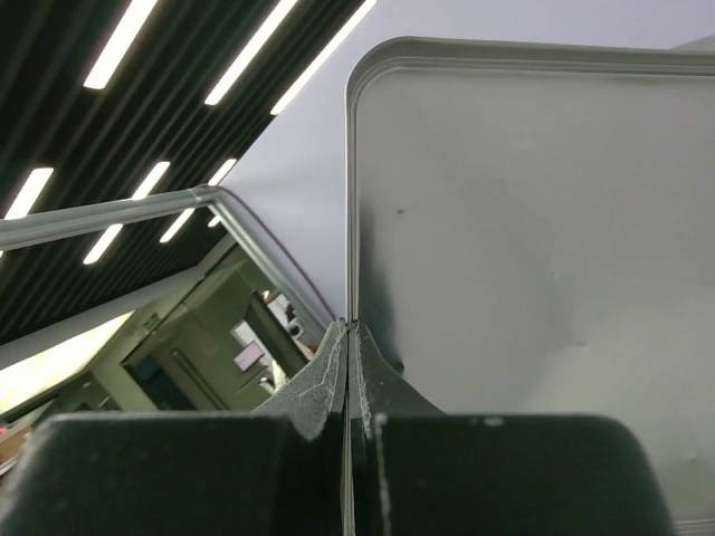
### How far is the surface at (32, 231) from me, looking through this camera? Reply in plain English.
The depth of the surface at (32, 231) is 58.3 cm.

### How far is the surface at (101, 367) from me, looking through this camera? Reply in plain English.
The depth of the surface at (101, 367) is 460.2 cm.

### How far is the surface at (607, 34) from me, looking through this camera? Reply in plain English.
The depth of the surface at (607, 34) is 66.0 cm.

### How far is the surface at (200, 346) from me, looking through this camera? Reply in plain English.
The depth of the surface at (200, 346) is 452.2 cm.

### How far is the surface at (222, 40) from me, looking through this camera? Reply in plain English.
The depth of the surface at (222, 40) is 260.0 cm.

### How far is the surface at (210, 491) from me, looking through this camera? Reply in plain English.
The depth of the surface at (210, 491) is 3.0 cm.

